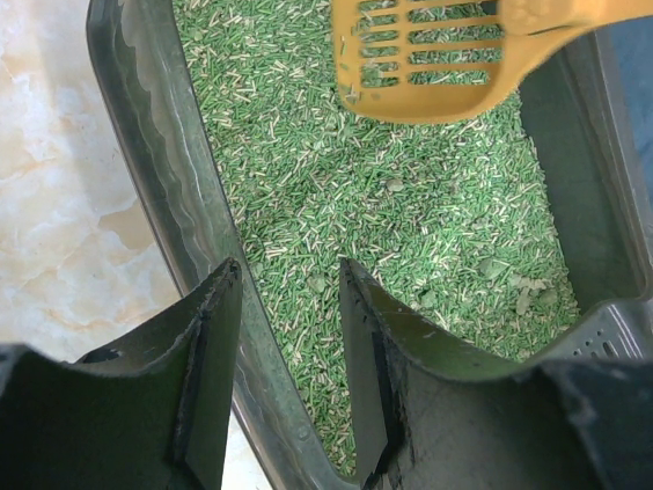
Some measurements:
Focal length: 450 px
[request] Is the fingertip distance to the scoop at [433, 28] shorter than 40 cm?
[reply] Yes.
